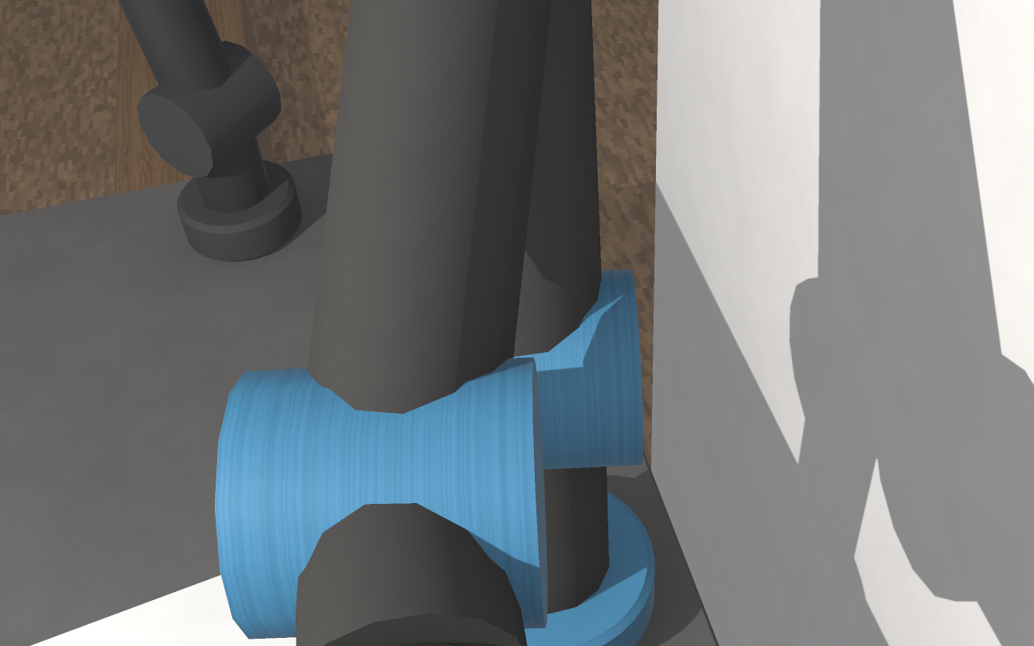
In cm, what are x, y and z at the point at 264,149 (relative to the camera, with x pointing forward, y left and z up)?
(196.4, 41.1, 28.2)

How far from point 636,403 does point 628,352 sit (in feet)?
0.071

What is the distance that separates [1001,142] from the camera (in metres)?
0.509

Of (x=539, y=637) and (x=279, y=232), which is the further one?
(x=279, y=232)

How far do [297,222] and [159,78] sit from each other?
0.502ft

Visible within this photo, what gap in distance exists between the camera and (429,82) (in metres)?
0.383

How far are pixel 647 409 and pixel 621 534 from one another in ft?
3.339

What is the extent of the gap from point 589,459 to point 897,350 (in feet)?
0.726

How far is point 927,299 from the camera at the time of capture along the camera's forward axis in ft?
1.991

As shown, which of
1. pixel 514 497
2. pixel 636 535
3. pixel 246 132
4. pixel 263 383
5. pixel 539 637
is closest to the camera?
pixel 514 497

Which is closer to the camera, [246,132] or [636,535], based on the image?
[636,535]

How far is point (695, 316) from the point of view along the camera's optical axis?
3.487 ft

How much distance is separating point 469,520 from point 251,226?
0.565 metres

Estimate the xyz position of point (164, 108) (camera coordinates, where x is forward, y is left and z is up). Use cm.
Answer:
(81.9, 23.9, 14.6)

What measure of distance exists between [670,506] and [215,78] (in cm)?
74.0

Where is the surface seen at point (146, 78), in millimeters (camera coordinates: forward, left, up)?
(1993, 612, 403)

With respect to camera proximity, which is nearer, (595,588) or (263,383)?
(263,383)

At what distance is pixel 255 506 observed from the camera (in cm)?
36.5

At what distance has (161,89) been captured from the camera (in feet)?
2.685

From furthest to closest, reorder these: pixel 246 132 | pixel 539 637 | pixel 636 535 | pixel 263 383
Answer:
pixel 246 132, pixel 636 535, pixel 539 637, pixel 263 383

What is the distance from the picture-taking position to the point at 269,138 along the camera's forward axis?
2.149m

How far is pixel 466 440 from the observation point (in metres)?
0.367

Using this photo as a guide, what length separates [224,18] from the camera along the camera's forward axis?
2115mm
